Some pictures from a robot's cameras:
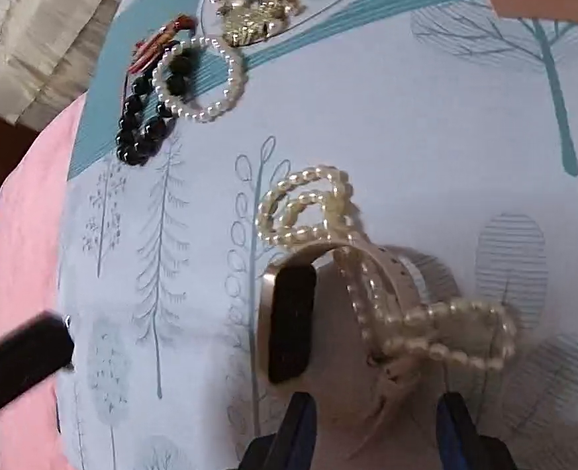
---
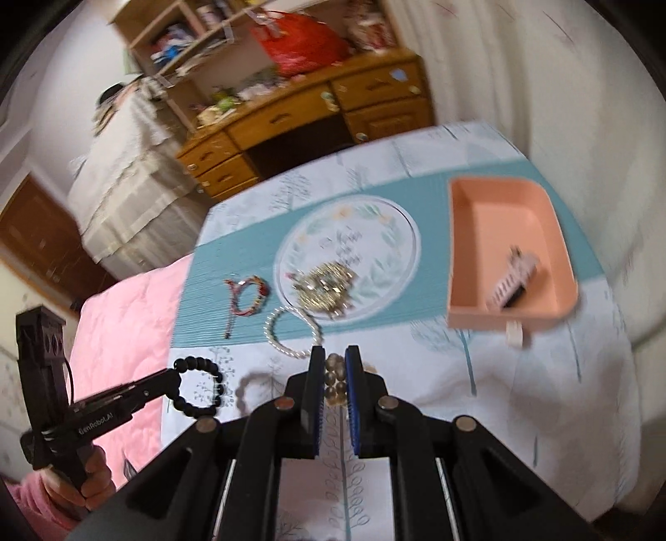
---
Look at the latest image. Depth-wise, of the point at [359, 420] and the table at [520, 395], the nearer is the point at [359, 420].
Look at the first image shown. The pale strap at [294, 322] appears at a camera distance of 14.5 cm.
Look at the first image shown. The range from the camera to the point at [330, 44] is 18.0 cm.
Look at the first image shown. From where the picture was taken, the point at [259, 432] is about 16.5 cm away.
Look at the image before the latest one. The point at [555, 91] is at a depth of 10.9 cm.
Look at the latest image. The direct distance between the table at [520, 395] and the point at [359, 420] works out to 20.2 cm.
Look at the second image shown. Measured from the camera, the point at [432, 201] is 32.1 cm away.
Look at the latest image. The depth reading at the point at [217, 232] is 49.4 cm.
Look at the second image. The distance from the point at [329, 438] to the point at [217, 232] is 45.1 cm.
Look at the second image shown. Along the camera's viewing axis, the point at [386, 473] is 18.8 cm out.
